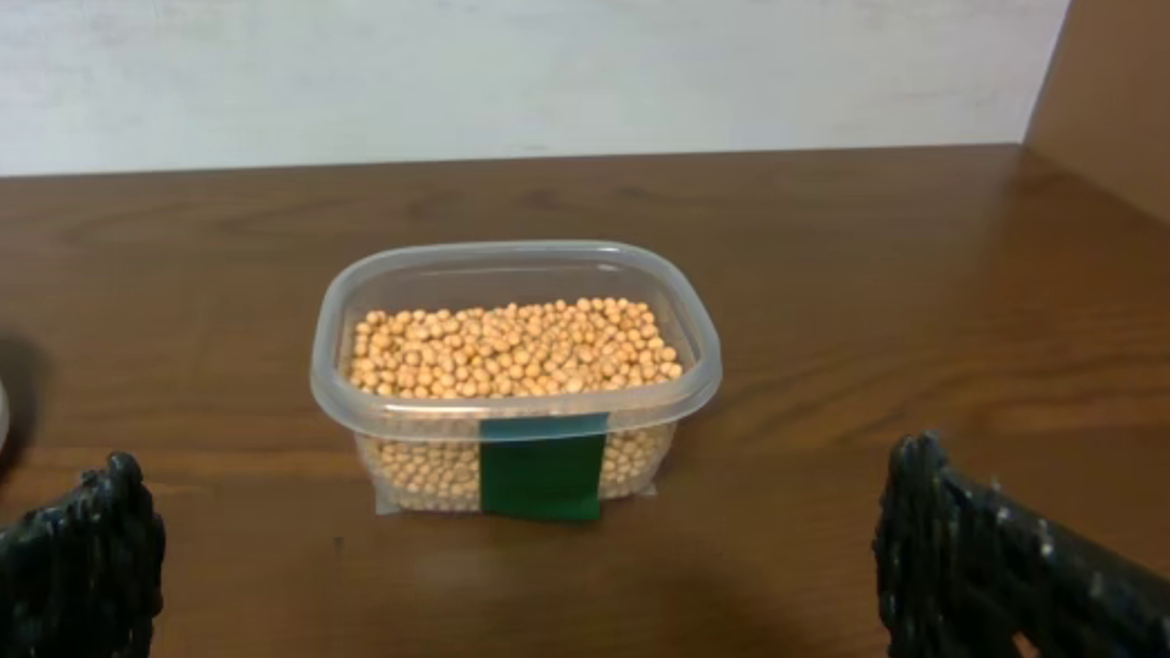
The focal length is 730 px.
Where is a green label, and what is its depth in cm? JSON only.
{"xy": [538, 471], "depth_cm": 27.8}
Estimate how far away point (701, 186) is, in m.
0.577
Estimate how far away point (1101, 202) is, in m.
0.551
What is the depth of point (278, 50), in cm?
55.2
